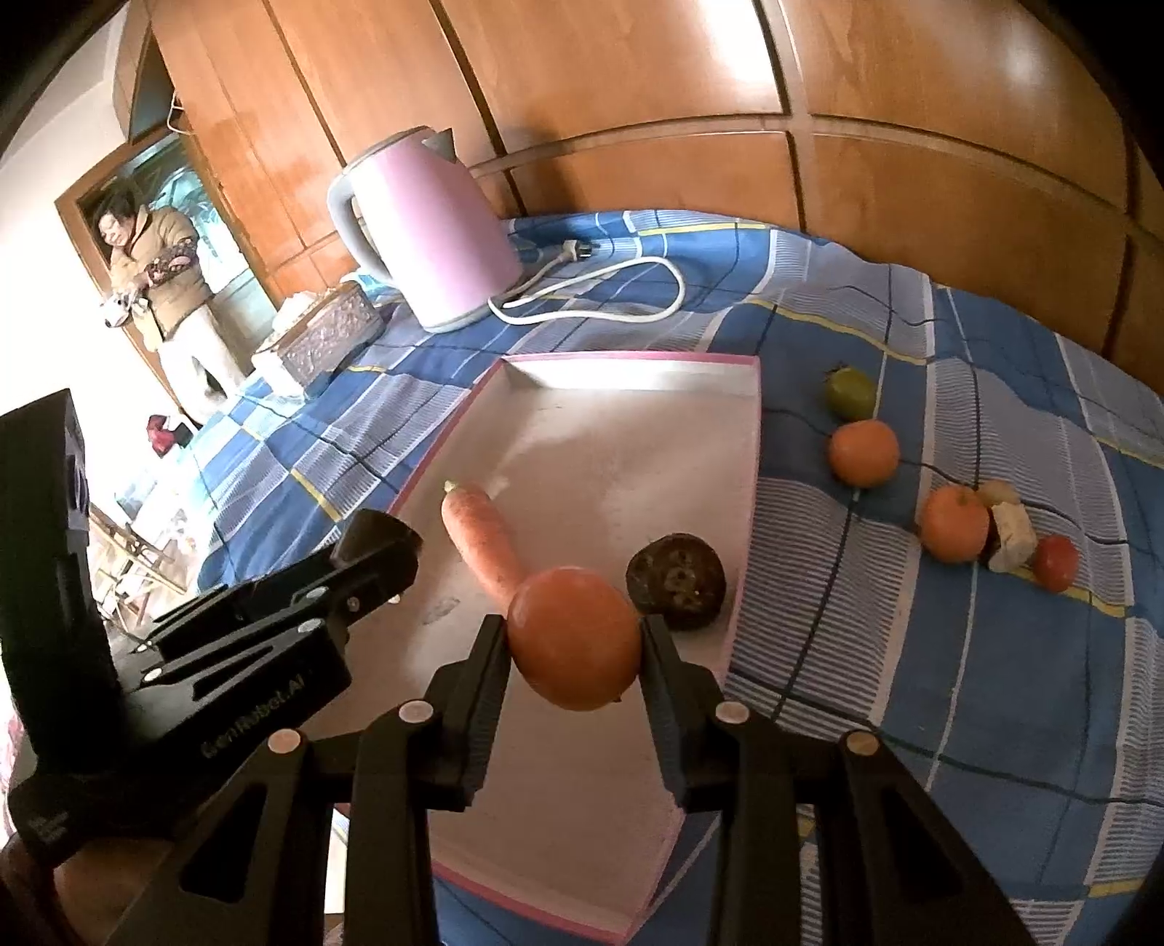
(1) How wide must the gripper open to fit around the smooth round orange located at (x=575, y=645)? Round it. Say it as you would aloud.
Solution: Three centimetres.
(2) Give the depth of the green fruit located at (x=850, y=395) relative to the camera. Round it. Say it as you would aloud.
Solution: Twenty-two centimetres.
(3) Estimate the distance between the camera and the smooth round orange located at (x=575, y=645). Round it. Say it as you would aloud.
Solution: Ten centimetres.
